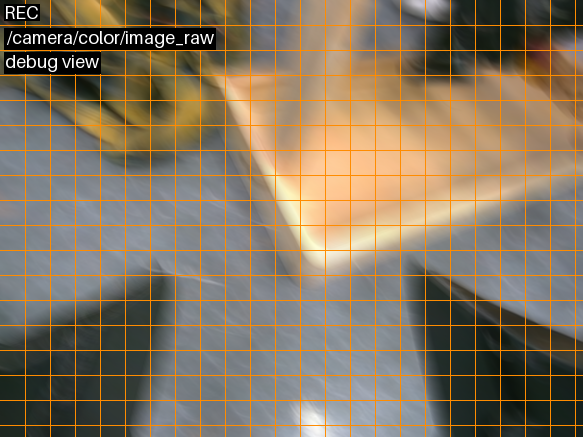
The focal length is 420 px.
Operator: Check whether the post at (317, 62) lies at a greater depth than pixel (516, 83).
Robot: No
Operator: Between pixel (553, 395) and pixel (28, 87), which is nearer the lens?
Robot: Pixel (553, 395)
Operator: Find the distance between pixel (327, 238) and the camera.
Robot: 437mm
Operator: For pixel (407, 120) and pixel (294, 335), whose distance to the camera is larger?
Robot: Pixel (407, 120)
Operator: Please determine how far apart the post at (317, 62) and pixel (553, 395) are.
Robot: 277mm
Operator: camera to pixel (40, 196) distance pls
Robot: 395mm
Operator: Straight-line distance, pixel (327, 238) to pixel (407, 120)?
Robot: 226mm
